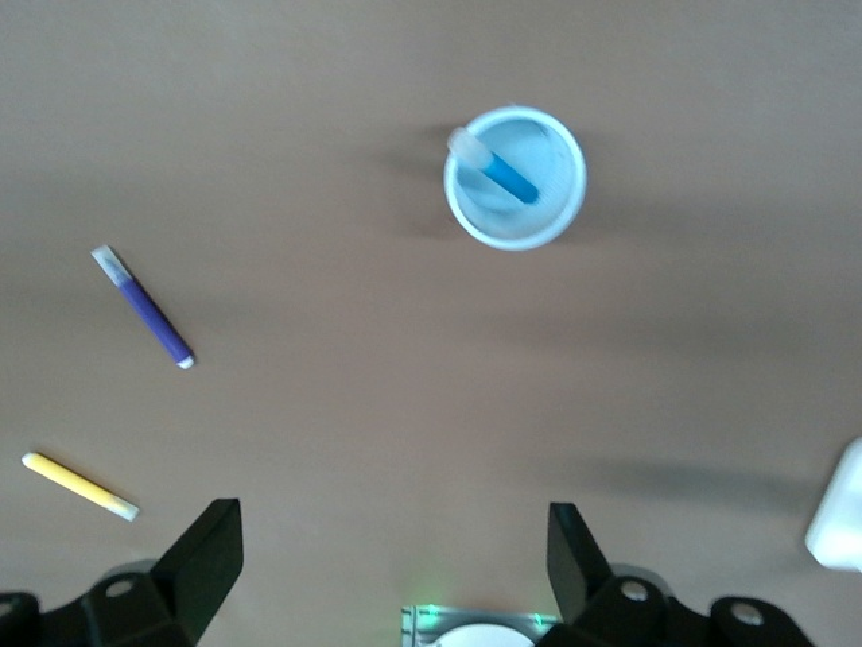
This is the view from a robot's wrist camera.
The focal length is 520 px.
I'd like to know the vertical offset, gripper frame, from my fingers' line to the purple pen at 150,314. (Unit: metres)
Answer: 0.032 up
so is the marker at 505,174 left of the tool tip or what
Answer: Nope.
Which way is the cup at 539,223, left or right of the gripper jaws?
Answer: right
Do the fingers need to come up or go down in the wrist cam's view to aim at the cup at 539,223?
Answer: up
How far is the purple pen at 150,314 in front of your fingers, counting only the gripper's forward direction, in metres? Digits only.
Answer: 0.333
In the direction the gripper is pointing, how far off is the marker at 505,174, in metres? Digits only.
Answer: 0.218
Does the purple pen at 150,314 appear on the right-hand side relative to the gripper?
Answer: Nope.
Distance from the jaw tips to the cup at 539,223 along the approach axis, in metres? Digits only.
Answer: 0.234
